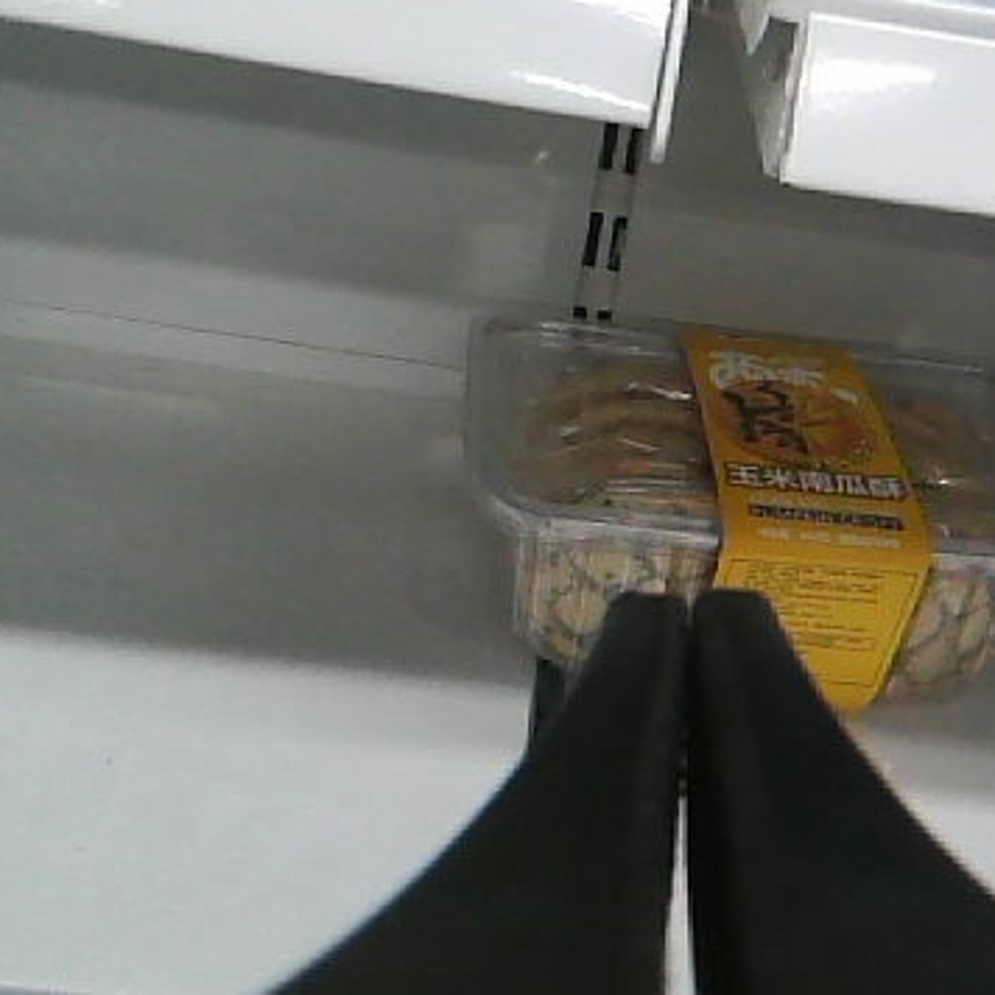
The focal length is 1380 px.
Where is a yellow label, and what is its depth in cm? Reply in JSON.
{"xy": [823, 524], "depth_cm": 46.6}
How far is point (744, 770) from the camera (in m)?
0.087
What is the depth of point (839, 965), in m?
0.066
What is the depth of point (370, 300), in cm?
64.9
